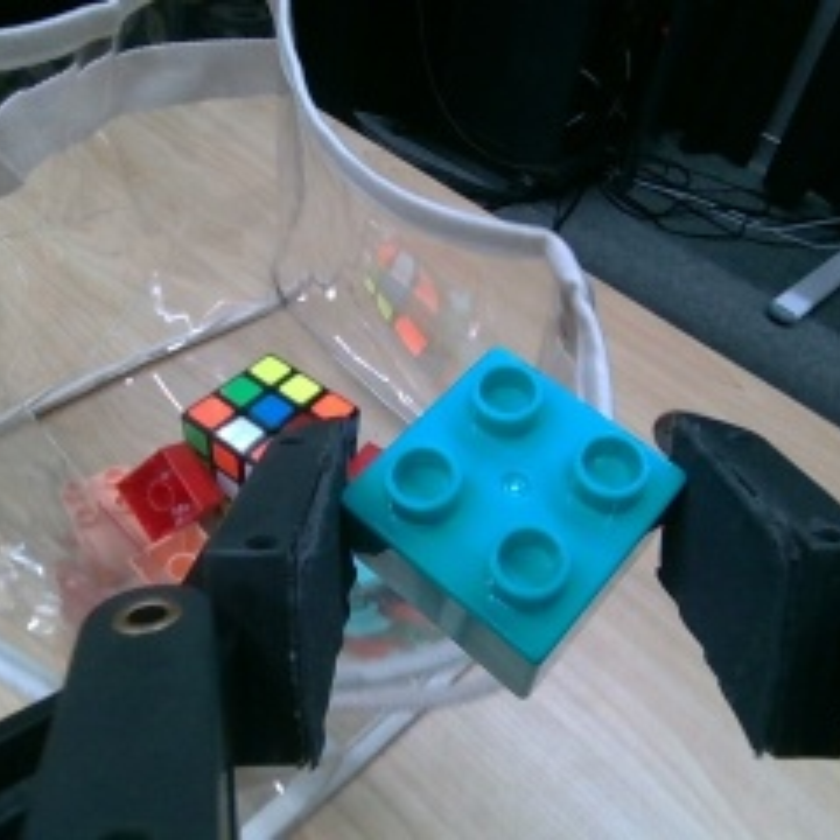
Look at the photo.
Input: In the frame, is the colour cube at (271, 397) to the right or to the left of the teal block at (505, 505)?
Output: left
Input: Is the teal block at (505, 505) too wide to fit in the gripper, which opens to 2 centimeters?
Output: yes
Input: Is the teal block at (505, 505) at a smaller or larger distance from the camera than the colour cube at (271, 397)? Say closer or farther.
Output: closer
